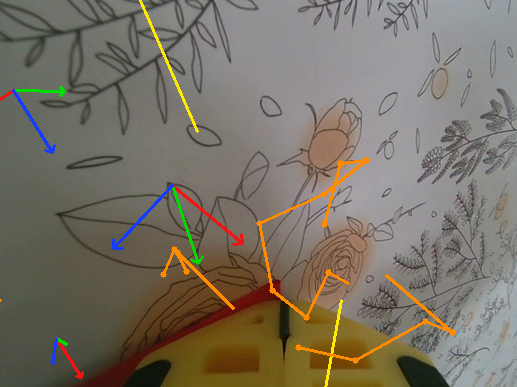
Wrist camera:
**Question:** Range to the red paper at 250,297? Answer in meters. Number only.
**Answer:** 0.087

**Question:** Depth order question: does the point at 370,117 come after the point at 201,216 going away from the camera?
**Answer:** Yes

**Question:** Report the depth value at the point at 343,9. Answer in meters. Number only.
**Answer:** 0.077

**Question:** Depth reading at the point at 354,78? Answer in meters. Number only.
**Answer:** 0.085

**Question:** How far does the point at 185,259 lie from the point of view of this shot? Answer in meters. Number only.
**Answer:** 0.073

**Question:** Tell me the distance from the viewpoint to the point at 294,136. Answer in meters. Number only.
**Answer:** 0.080

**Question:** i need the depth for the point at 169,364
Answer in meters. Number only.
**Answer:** 0.063

